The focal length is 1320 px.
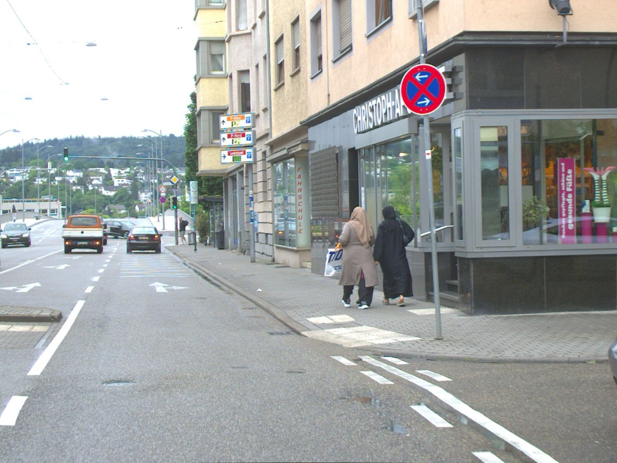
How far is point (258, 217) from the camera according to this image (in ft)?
172

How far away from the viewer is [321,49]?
109 ft

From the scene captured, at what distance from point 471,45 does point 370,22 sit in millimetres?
8249

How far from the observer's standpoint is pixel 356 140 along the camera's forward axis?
28.3 m

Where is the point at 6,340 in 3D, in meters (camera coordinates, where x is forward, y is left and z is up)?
(16.20, 3.70, -1.32)

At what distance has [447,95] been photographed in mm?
15467

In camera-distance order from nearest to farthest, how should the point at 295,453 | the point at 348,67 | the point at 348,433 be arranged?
the point at 295,453
the point at 348,433
the point at 348,67

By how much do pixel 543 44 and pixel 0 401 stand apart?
9.98 m

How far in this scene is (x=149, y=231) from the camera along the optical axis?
65.4 metres

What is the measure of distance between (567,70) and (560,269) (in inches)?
106

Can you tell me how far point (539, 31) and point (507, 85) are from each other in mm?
878

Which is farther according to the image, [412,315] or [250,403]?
[412,315]

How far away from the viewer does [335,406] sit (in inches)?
414

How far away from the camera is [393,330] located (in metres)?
16.7

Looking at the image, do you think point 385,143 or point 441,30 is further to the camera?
point 385,143

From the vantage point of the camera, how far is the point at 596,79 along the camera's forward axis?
18.1m

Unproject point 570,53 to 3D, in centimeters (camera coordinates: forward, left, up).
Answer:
(1806, -359, 241)

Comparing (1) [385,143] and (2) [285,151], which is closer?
(1) [385,143]

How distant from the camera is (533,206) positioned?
1802 centimetres

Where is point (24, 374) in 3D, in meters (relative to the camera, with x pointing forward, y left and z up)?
(12.57, 2.71, -1.36)

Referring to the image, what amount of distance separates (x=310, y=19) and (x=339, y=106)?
7.23 meters

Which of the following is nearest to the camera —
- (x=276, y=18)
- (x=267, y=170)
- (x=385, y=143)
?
(x=385, y=143)

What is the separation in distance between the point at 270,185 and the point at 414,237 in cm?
2649
